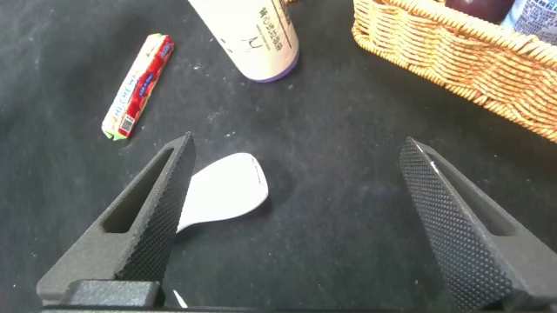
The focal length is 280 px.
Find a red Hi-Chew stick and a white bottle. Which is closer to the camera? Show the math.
Red Hi-Chew stick: pixel (142, 77), depth: about 31.1 cm
White bottle: pixel (250, 25), depth: about 21.1 cm
Compare the depths: 21.1 < 31.1
Closer: white bottle
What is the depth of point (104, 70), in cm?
36.7
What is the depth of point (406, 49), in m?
0.22
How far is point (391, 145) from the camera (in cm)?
21.8
